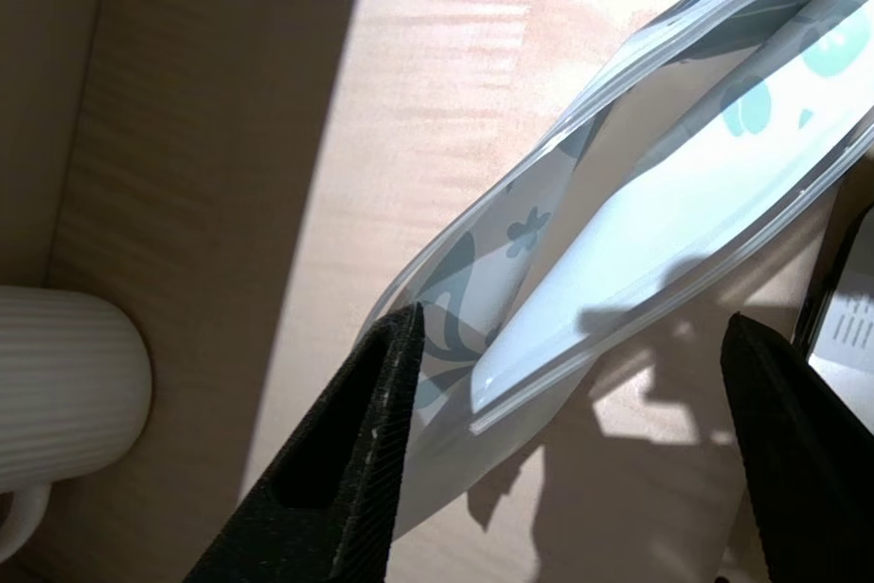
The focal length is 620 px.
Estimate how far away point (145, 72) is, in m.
0.303
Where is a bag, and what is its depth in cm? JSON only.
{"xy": [674, 191], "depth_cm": 13.0}
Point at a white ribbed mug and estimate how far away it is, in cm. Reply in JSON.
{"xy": [12, 379], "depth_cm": 24.0}
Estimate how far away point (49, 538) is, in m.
0.326
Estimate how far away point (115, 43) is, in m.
0.308
